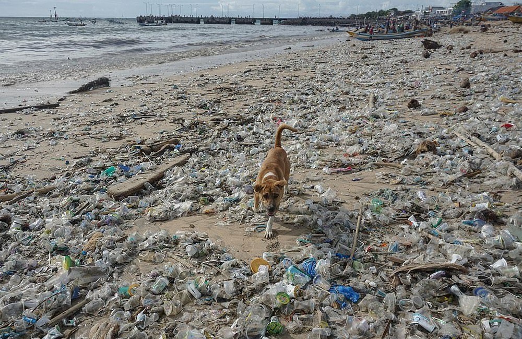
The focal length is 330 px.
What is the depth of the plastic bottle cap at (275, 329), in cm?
265.7
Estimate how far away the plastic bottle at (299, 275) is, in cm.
317.4
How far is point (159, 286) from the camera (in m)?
3.156
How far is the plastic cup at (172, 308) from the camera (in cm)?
291.4
